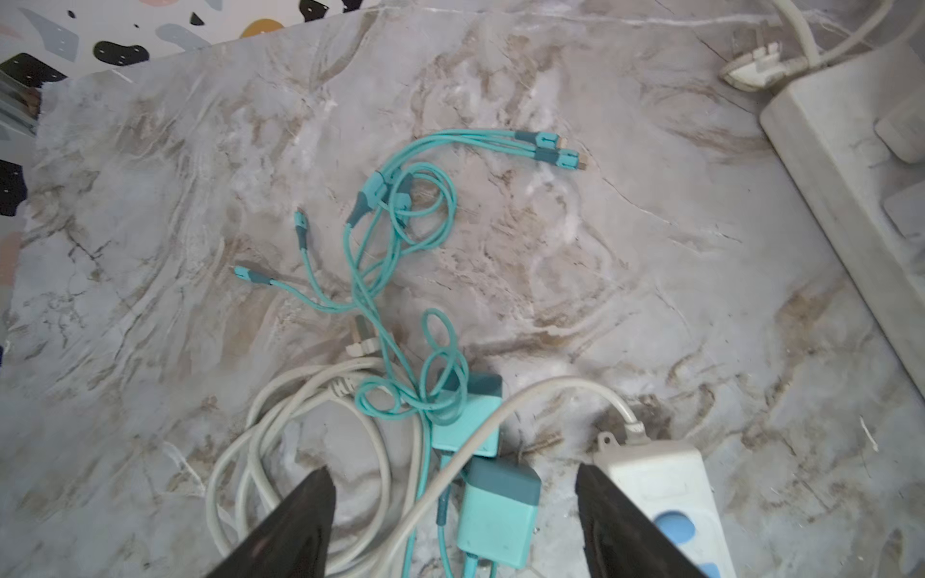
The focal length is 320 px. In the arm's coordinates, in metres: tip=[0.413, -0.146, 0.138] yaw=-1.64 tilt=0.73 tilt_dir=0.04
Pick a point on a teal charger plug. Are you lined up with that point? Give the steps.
Teal charger plug: pixel (502, 486)
Spot straight below the gripper: (470, 443)
Gap right in the picture ≈ 0.017 m
Gap up in the picture ≈ -0.024 m
Picture right, in the arm's axes = (cos(yaw), sin(yaw)) = (cos(-1.64), sin(-1.64)) = (-0.069, -0.998)
Picture up, in the arm's axes = (-sin(yaw), cos(yaw)) = (0.998, -0.069)
Move = gap right × picture right + gap up × picture up = 0.017 × (-0.069, -0.998) + (-0.024) × (0.998, -0.069) = (-0.025, -0.015) m
Goal = tip + move = (0.413, -0.146) + (-0.025, -0.015) = (0.388, -0.161) m
Distance to move = √((-0.025)² + (-0.015)²) = 0.029 m
Lined up (within 0.02 m)? 0.029 ≥ 0.02, so no
